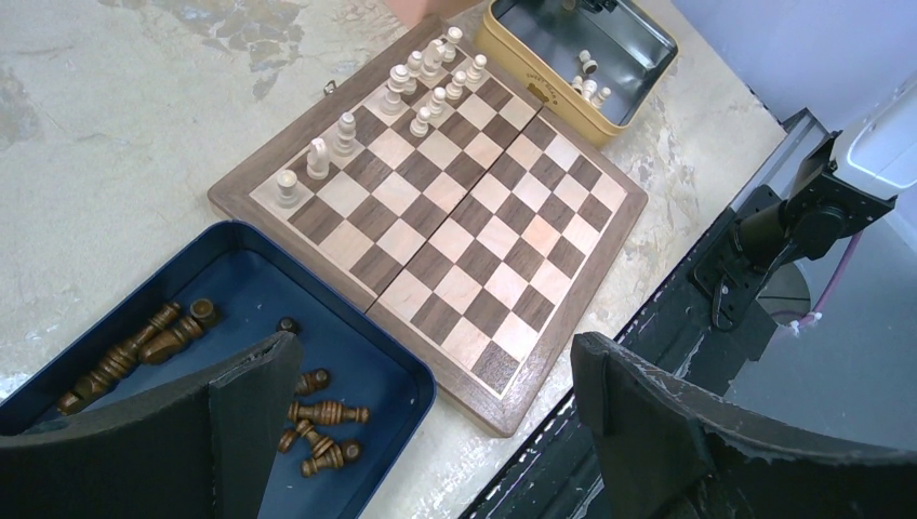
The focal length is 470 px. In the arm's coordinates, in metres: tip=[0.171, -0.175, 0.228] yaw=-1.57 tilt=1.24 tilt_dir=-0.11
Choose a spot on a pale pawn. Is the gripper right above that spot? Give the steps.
Pale pawn: at (422, 121)
Going straight down, the gripper lands at: (358, 404)
Error right in the image ≈ 0.027 m
Error up in the image ≈ 0.226 m
Image right, in the arm's axes = (cos(yaw), sin(yaw)) = (cos(-1.57), sin(-1.57)) = (0.001, -1.000)
Image up, in the arm's axes = (-sin(yaw), cos(yaw)) = (1.000, 0.001)
Move = error right × image right + error up × image up = 0.027 × (0.001, -1.000) + 0.226 × (1.000, 0.001) = (0.226, -0.027) m
New position = tip + move = (0.171, -0.175) + (0.226, -0.027) = (0.397, -0.202) m
Length of the move = √(0.226² + (-0.027)²) = 0.228 m
Lined up (within 0.02 m)? 0.228 ≥ 0.02, so no
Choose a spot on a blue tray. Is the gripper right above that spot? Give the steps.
Blue tray: at (234, 269)
Going straight down, the gripper lands at: (358, 404)
Error right in the image ≈ -0.098 m
Error up in the image ≈ 0.090 m
Image right, in the arm's axes = (cos(yaw), sin(yaw)) = (cos(-1.57), sin(-1.57)) = (0.001, -1.000)
Image up, in the arm's axes = (-sin(yaw), cos(yaw)) = (1.000, 0.001)
Move = error right × image right + error up × image up = -0.098 × (0.001, -1.000) + 0.090 × (1.000, 0.001) = (0.090, 0.098) m
New position = tip + move = (0.171, -0.175) + (0.090, 0.098) = (0.261, -0.077) m
Length of the move = √(0.090² + 0.098²) = 0.133 m
Lined up (within 0.02 m)? 0.133 ≥ 0.02, so no
